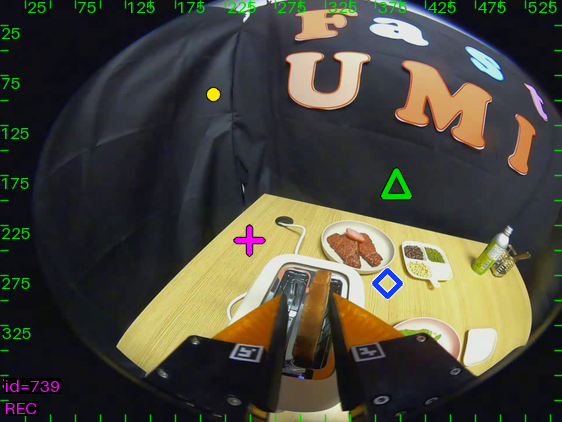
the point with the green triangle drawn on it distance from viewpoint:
61 cm
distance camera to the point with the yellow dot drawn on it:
60 cm
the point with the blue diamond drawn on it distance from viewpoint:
36 cm
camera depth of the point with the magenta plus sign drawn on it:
49 cm
